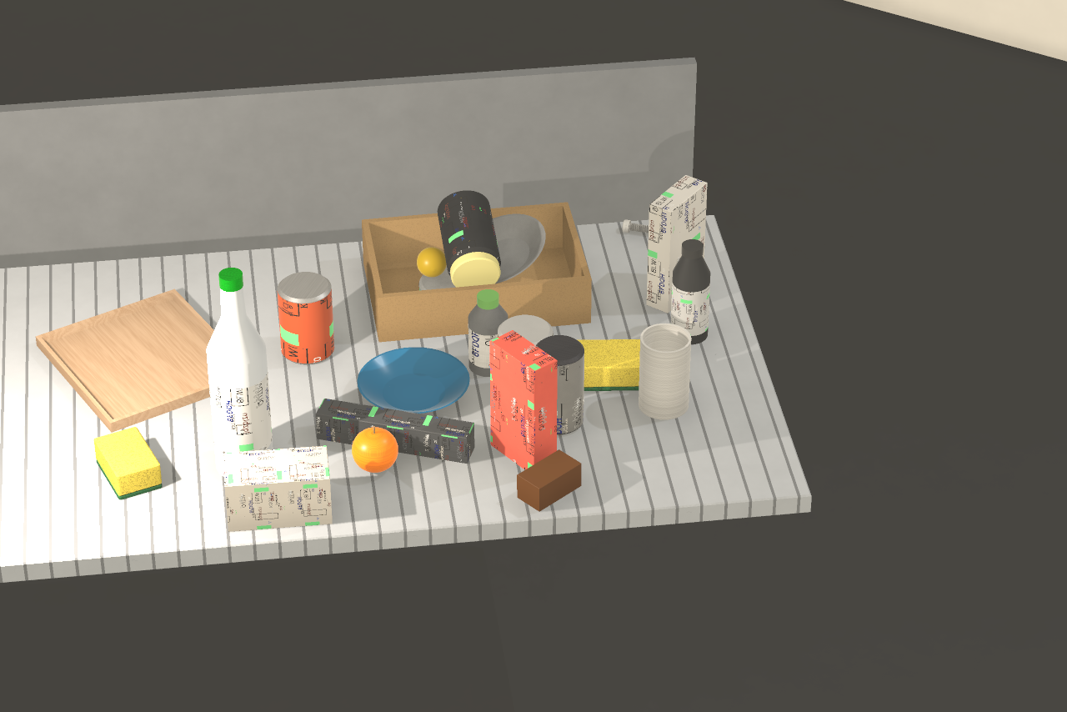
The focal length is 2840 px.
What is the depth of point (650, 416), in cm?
381.5
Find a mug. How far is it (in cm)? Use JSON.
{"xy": [664, 371], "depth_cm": 376.4}
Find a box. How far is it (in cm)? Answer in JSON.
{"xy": [523, 399], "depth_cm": 365.8}
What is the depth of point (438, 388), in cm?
386.2
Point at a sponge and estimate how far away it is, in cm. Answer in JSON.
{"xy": [127, 463], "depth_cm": 366.9}
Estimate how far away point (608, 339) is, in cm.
389.2
